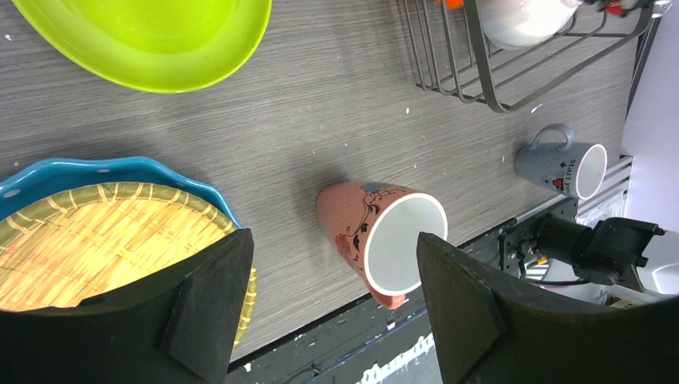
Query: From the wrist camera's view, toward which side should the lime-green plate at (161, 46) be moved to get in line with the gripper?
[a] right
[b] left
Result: a
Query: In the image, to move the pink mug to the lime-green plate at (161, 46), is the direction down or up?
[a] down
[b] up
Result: b
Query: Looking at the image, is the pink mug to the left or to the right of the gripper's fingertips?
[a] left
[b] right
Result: b
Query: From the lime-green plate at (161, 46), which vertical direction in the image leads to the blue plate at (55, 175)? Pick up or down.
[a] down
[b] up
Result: a
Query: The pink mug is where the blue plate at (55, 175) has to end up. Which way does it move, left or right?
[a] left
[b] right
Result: b
